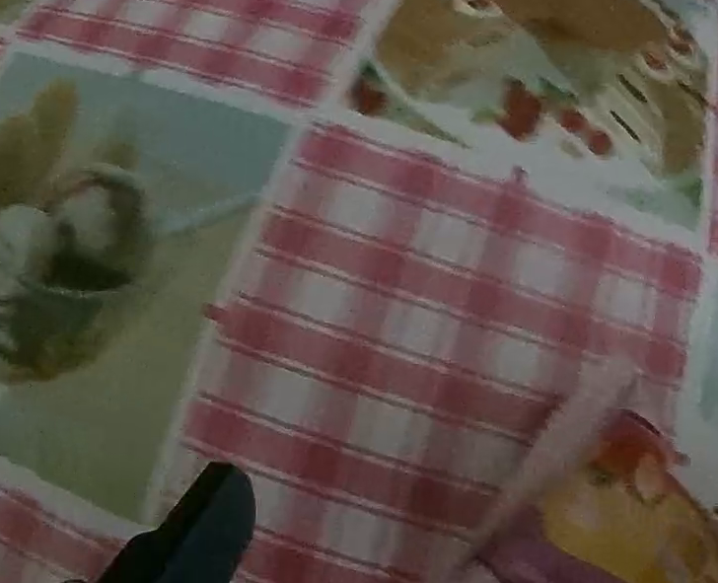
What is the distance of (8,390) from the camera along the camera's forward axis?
0.14 m

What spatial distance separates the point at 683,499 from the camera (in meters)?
0.10

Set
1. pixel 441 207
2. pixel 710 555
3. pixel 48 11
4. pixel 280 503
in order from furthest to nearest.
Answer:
pixel 48 11, pixel 441 207, pixel 280 503, pixel 710 555

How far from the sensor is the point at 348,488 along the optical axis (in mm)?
137

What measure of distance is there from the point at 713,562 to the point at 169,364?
131 mm

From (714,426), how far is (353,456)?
0.10m

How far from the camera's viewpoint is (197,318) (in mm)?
149

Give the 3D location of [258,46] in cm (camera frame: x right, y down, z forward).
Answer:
(-3.4, -7.5, 17.7)

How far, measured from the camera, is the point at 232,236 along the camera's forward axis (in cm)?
15.7

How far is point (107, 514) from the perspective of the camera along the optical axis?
0.437ft

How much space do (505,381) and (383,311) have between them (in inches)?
1.38

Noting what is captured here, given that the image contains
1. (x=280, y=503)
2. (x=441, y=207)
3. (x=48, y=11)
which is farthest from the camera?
(x=48, y=11)

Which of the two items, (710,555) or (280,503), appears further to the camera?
(280,503)

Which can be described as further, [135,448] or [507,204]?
[507,204]

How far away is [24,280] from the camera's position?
15.2 cm

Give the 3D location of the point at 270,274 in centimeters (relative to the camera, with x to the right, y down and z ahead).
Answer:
(-2.3, -0.4, 15.3)

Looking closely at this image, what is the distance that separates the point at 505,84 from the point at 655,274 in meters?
0.07

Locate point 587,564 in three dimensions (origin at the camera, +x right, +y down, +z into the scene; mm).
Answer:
(41, 52, 99)

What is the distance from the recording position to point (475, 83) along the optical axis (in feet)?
0.57

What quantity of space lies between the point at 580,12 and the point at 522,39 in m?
0.03

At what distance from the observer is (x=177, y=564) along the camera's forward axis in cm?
8.2

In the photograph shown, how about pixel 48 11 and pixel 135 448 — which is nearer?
pixel 135 448

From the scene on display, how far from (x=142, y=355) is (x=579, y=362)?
11.2cm
